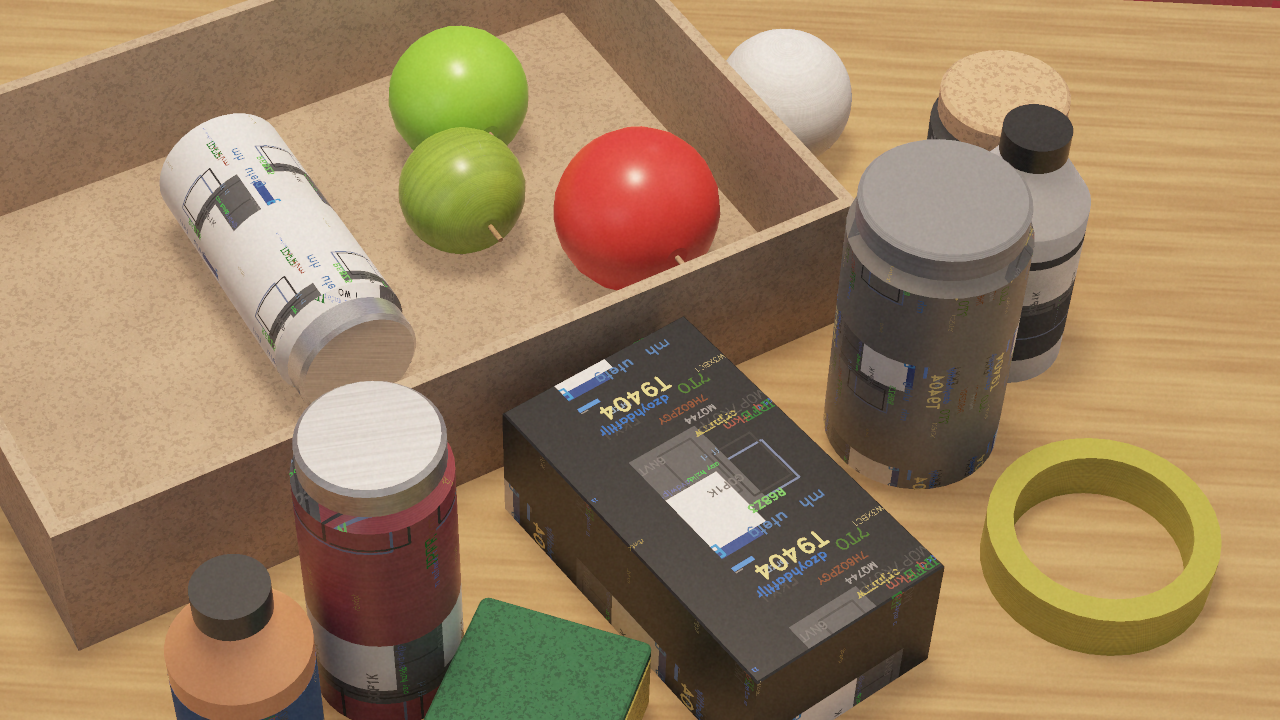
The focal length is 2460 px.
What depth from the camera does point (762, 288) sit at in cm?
109.9

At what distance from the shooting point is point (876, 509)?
991 mm

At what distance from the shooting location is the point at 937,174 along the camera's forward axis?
100.5cm

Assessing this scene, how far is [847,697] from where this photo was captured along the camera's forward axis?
3.257ft

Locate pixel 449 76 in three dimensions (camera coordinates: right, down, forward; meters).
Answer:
(-0.090, -0.134, 1.160)

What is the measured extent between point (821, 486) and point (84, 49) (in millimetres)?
495

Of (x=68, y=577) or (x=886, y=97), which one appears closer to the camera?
(x=68, y=577)

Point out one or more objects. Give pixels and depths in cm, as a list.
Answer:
- ball (798, 83): 117.1 cm
- jar (927, 312): 99.2 cm

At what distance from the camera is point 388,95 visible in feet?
4.08

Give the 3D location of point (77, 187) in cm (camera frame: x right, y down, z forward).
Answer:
(-27.2, -8.3, 119.2)

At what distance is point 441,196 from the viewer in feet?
3.70

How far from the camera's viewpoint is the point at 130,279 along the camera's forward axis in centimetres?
115.3

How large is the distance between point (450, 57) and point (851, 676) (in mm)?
368

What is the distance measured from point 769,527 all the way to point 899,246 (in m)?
0.12

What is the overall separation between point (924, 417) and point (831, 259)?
10.7cm

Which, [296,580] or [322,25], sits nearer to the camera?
[296,580]

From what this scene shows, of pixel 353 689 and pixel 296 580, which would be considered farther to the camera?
pixel 296 580

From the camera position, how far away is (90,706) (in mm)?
995
